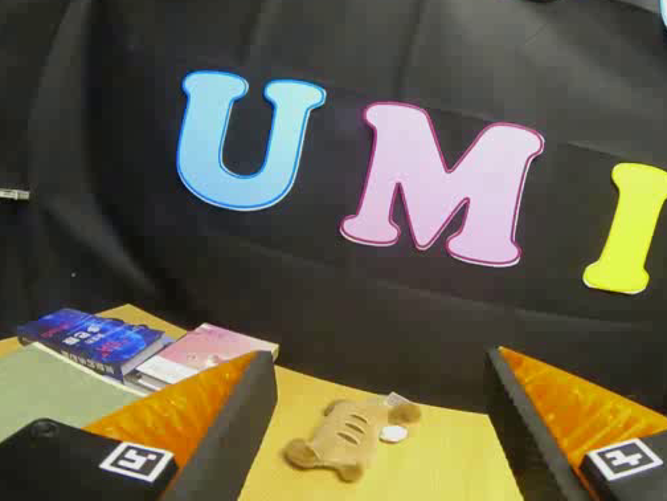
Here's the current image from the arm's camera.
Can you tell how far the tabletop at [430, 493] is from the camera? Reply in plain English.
In camera coordinates, the tabletop at [430, 493] has a depth of 537mm.
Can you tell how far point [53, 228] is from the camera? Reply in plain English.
The photo places point [53, 228] at a depth of 1096mm.
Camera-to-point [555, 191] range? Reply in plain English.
Relative to the camera, point [555, 191] sits at a depth of 770mm.
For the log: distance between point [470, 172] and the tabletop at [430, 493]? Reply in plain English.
Taking depth into account, point [470, 172] and the tabletop at [430, 493] are 660mm apart.
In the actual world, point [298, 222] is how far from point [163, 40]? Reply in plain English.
Point [163, 40] lies at a distance from point [298, 222] of about 649mm.
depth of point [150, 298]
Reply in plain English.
Point [150, 298] sits 1104mm from the camera.
